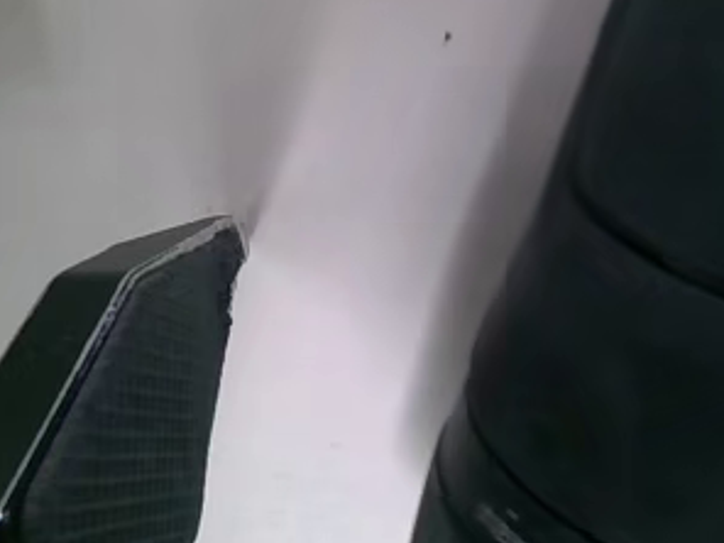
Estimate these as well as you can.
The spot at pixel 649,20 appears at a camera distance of 76 mm.
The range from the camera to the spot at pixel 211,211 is 113 mm.
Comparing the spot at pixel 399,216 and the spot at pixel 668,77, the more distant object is the spot at pixel 399,216.
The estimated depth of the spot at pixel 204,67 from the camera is 106 mm.
